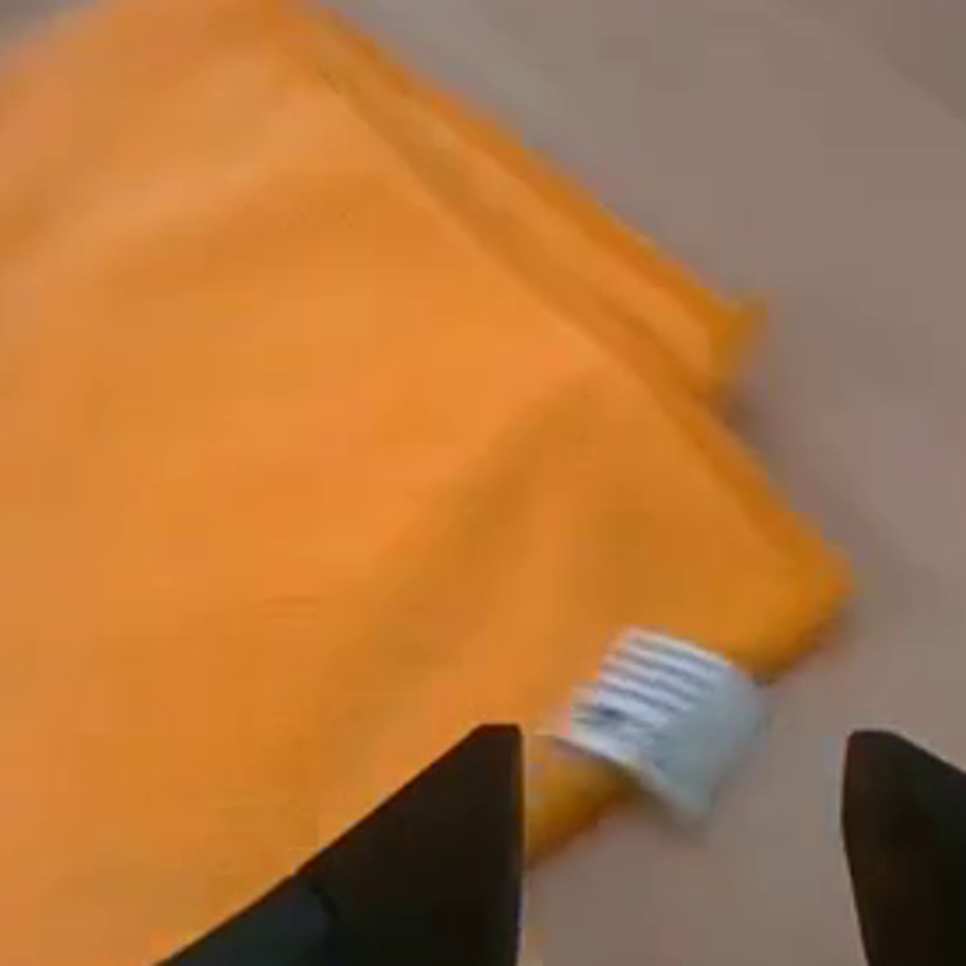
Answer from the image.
The small white tag less wide than 2 in? Reply YES or NO.
=> YES
distance camera the small white tag
Measure in inches.
=> Roughly 6.5 in
